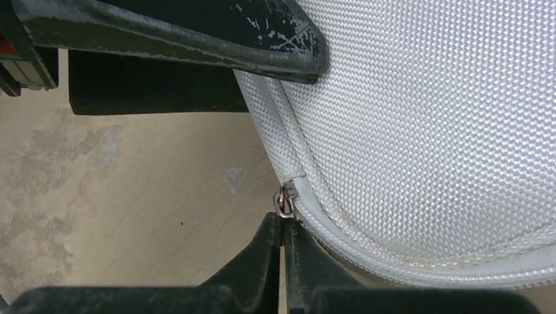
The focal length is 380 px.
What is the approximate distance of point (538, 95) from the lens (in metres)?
0.093

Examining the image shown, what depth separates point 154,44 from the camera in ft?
0.320

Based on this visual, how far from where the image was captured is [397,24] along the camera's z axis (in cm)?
11.5

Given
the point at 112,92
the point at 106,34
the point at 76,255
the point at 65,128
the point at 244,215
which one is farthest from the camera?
the point at 65,128

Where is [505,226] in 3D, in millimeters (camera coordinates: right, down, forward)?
(58, 18, 94)

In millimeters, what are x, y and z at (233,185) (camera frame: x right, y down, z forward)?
(-27, 17, 232)

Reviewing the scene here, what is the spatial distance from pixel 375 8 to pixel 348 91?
26 mm

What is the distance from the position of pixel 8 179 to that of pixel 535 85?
0.368 meters

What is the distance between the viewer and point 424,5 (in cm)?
11.1

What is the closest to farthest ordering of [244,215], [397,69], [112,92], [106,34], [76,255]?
[106,34] < [397,69] < [112,92] < [244,215] < [76,255]

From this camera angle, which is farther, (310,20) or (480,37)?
(310,20)

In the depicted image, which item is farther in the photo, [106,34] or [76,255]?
[76,255]

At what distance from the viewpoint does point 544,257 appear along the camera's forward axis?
0.284 ft

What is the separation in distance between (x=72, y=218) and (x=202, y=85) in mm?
189

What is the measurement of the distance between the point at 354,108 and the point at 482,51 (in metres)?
0.039

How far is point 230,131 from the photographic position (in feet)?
0.788

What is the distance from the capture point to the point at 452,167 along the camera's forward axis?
10.2cm

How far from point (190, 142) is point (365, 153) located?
0.512ft

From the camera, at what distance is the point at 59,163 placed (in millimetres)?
297

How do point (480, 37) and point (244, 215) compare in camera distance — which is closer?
point (480, 37)

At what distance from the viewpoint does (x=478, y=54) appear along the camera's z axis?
0.102 metres

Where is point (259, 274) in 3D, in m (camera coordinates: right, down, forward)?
(-0.004, 0.027, 0.084)

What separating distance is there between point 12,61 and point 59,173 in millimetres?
216
